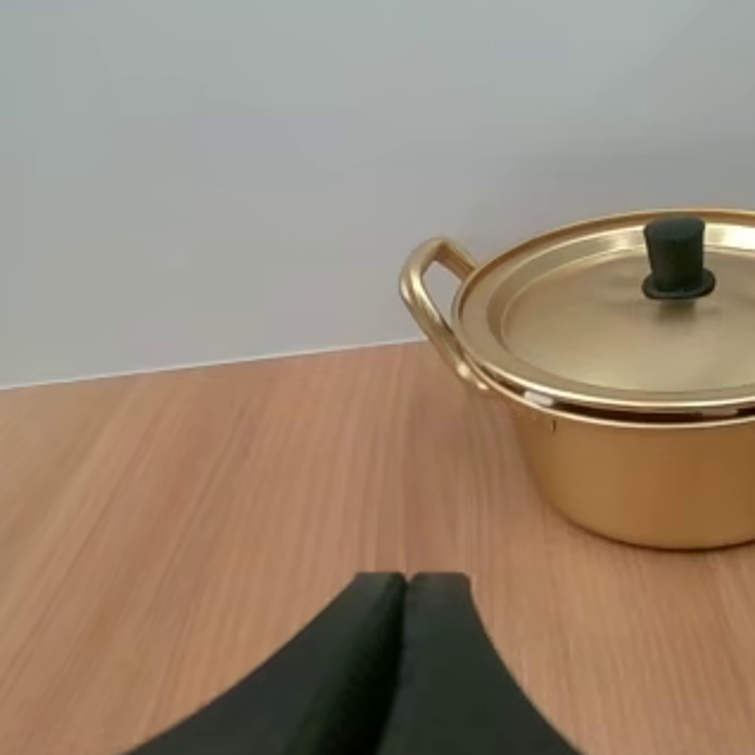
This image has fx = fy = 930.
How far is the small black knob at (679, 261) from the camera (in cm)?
33.6
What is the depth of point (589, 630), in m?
0.304
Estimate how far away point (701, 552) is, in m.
0.330
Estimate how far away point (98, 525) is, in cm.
38.6
